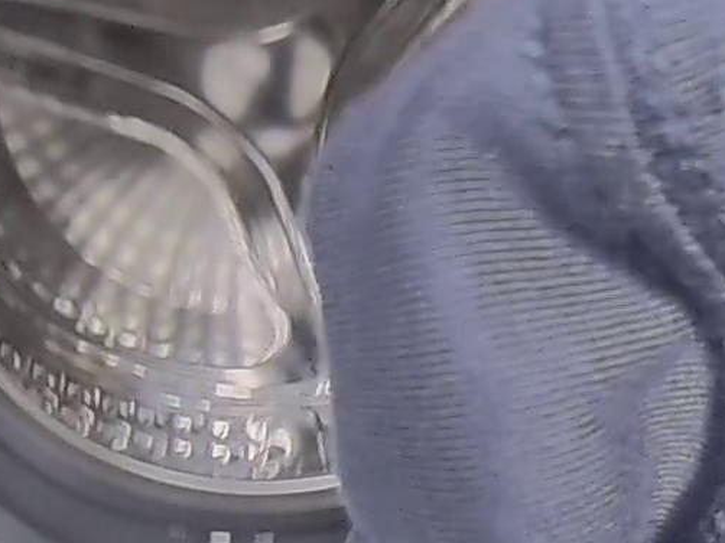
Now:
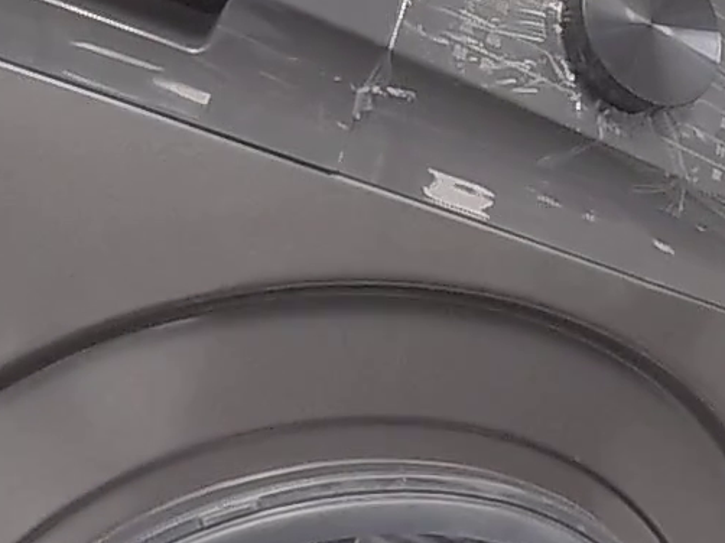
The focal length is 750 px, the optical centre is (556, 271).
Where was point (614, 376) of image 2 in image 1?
out of view
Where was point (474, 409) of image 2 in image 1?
out of view
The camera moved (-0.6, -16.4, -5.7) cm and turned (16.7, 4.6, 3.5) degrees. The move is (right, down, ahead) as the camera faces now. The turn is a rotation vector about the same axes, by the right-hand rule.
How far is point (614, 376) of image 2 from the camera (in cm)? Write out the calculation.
In image 1: out of view, so can't triangulate
Depth by eye ~ 29.3 cm
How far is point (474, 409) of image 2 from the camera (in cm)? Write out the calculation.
In image 1: out of view, so can't triangulate
Depth by eye ~ 26.9 cm
